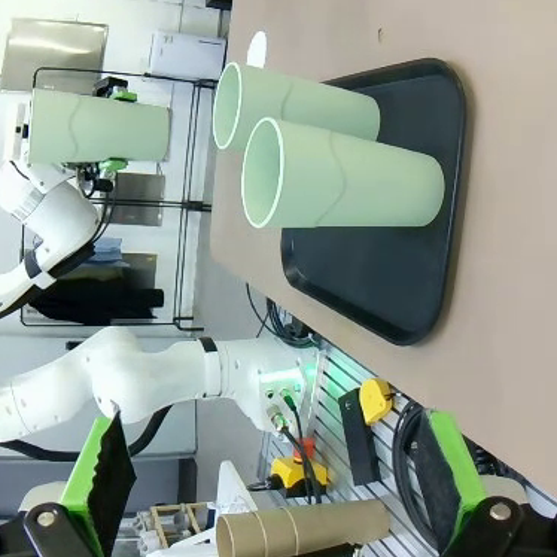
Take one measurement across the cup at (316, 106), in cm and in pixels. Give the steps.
Physical size ≈ 16.8 cm
Edge pixels: (215, 106), (377, 106)
Size in pixels = 377 - 215 = 162 px
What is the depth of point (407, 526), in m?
0.698
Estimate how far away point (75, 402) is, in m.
0.889
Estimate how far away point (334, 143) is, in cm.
40.0
